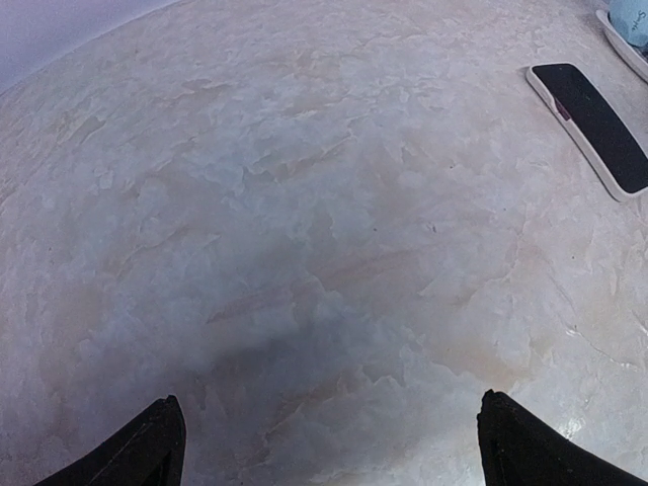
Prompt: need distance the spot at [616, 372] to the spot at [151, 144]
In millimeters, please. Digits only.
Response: 375

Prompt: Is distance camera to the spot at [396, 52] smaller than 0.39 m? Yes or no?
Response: Yes.

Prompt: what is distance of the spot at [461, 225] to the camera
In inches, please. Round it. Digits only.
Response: 8

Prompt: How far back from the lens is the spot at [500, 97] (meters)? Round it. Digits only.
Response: 0.26

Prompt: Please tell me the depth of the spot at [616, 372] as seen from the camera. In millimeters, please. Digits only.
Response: 168

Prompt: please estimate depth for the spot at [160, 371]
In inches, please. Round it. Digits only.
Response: 7

